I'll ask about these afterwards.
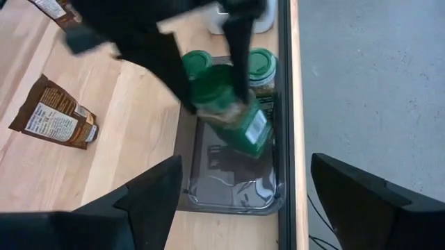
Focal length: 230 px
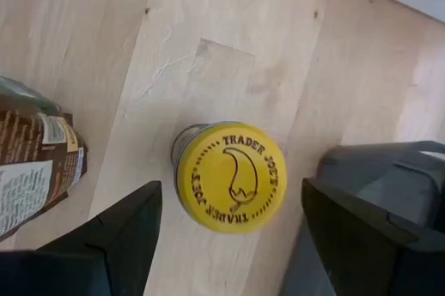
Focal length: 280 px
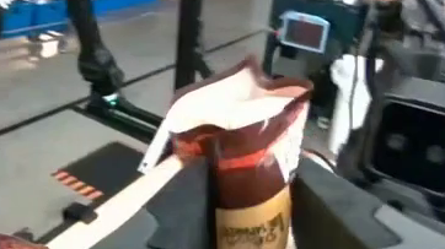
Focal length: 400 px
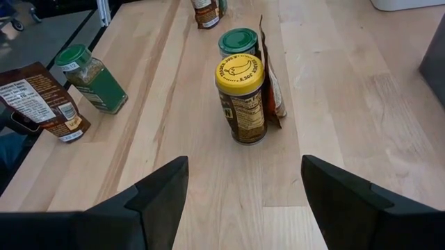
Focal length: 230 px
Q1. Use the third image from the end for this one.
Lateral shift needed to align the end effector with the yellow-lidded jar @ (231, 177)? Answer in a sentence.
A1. The arm's lateral step to align the jaws with the yellow-lidded jar @ (231, 177) is 2mm to the right.

